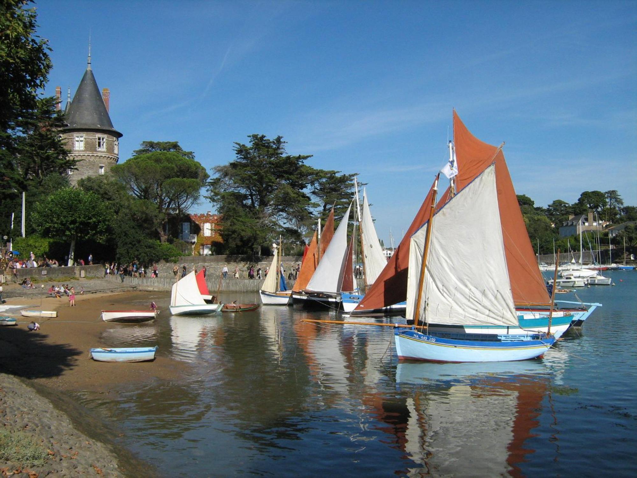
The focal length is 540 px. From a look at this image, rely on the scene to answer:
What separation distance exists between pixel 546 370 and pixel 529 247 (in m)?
6.82

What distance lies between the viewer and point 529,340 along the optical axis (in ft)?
64.6

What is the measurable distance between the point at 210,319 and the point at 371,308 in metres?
13.3

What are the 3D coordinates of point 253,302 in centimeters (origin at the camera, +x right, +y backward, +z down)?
(-554, -4619, 541)

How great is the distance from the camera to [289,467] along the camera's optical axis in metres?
10.8

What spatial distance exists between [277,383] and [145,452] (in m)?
6.25

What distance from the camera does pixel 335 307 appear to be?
37.8 m

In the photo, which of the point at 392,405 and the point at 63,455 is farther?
the point at 392,405

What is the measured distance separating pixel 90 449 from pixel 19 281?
34.7 metres

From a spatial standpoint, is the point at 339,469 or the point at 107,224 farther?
the point at 107,224

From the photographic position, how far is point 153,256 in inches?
2282

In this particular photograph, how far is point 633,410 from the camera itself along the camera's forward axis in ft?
47.7

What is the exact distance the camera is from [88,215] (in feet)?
163

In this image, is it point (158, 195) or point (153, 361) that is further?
point (158, 195)

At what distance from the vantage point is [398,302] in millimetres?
23734

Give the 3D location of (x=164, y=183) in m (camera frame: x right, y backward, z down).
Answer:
(-17.36, -60.78, -6.29)

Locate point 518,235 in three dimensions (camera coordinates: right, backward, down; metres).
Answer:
(8.93, -24.14, -0.18)

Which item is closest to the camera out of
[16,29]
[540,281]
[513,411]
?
[16,29]

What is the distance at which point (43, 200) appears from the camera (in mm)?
52812

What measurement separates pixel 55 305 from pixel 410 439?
2851 centimetres

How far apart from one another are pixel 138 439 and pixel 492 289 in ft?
42.1

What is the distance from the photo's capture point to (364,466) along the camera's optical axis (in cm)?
1096

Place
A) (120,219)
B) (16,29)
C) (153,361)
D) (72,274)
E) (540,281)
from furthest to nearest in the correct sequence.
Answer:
(120,219)
(72,274)
(540,281)
(153,361)
(16,29)
